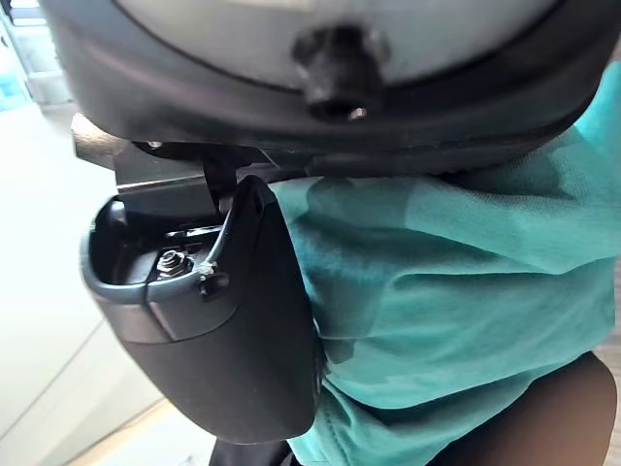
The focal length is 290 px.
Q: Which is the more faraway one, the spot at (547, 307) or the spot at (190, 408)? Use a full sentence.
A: Between the spot at (547, 307) and the spot at (190, 408), the more distant from the lens is the spot at (547, 307).
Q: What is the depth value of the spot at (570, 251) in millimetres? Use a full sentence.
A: The range from the camera to the spot at (570, 251) is 76 mm.
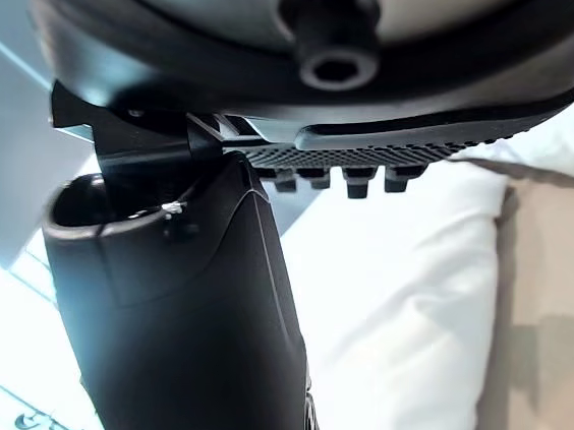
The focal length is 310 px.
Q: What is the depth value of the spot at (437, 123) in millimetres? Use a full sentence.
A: The range from the camera to the spot at (437, 123) is 61 mm.
